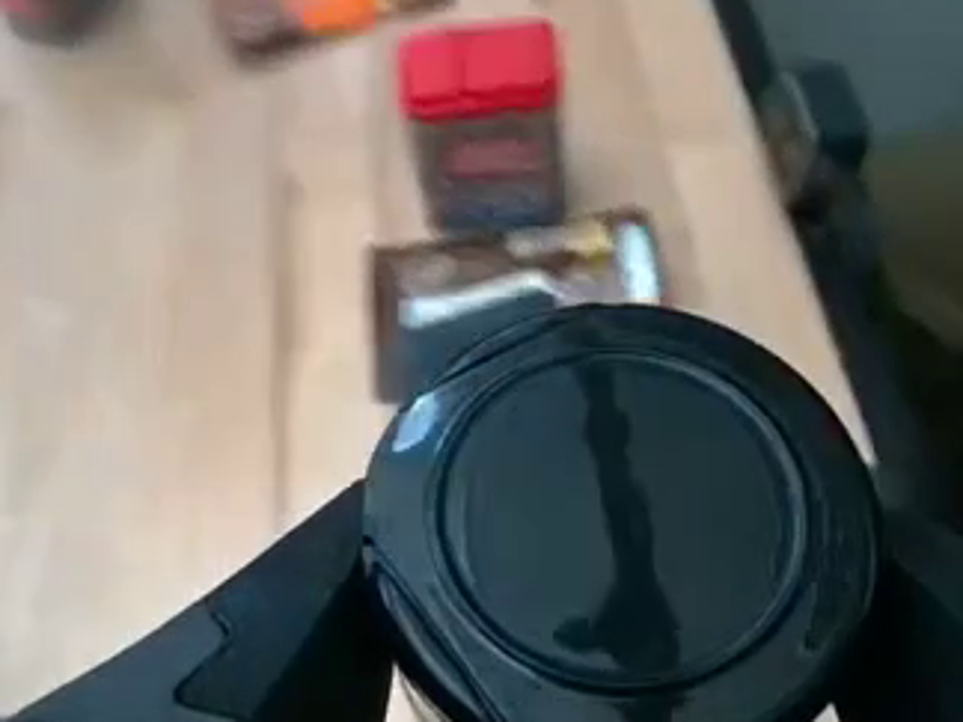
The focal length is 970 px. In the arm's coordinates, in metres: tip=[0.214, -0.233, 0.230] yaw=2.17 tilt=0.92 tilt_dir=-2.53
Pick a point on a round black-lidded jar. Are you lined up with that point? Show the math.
Round black-lidded jar: at (622, 503)
Spot straight below the gripper: (589, 533)
Error right in the image ≈ 0.000 m
Error up in the image ≈ -0.010 m (measured parallel to the ground, though from here the point appears above the landing spot)
Image right, in the arm's axes = (cos(yaw), sin(yaw)) = (cos(2.17), sin(2.17)) = (-0.564, 0.826)
Image up, in the arm's axes = (-sin(yaw), cos(yaw)) = (-0.826, -0.564)
Move = error right × image right + error up × image up = 0.000 × (-0.564, 0.826) + (-0.010) × (-0.826, -0.564) = (0.008, 0.006) m
New position = tip + move = (0.214, -0.233) + (0.008, 0.006) = (0.222, -0.227) m
Length of the move = √(0.008² + 0.006²) = 0.010 m
Lined up (within 0.02 m)? 0.010 < 0.02, so yes
